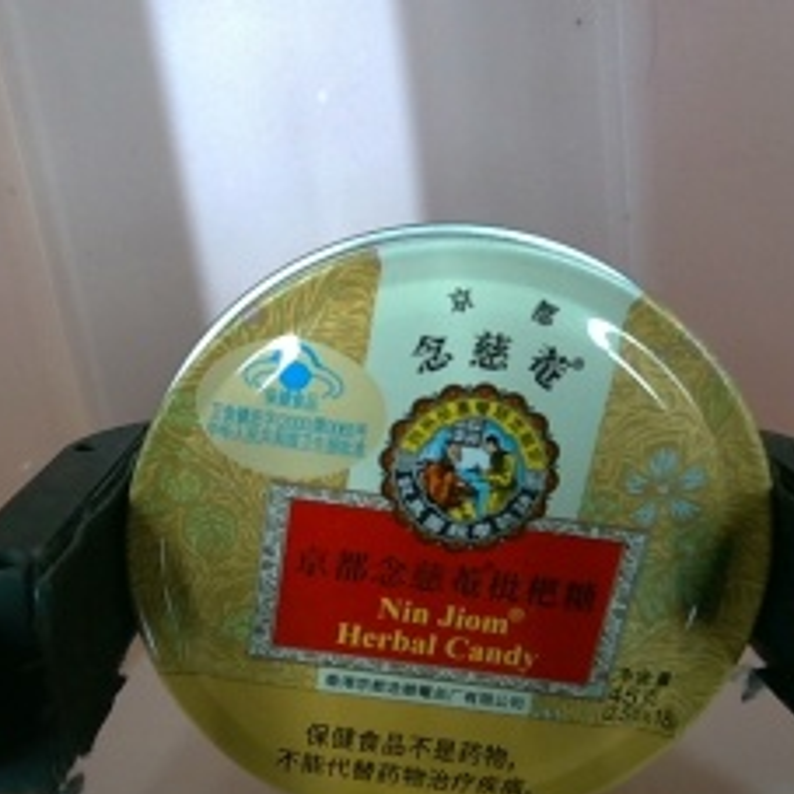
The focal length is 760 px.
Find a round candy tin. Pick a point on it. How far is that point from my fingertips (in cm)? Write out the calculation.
Where the fingertips would meet: at (422, 463), depth ≈ 11.2 cm
Round candy tin: at (449, 533), depth ≈ 6.9 cm
Forward = object depth - fingertip depth = 6.9 - 11.2 = -4.3 cm
Right of the fingertips ≈ -0.1 cm
Down from the fingertips ≈ 0.4 cm
Distance = √(forward² + right² + down²) = √((-4.3)² + (-0.1)² + 0.4²) = 4.3 cm
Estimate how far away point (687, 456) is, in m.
0.07
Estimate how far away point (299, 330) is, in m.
0.07
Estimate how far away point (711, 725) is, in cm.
22.7
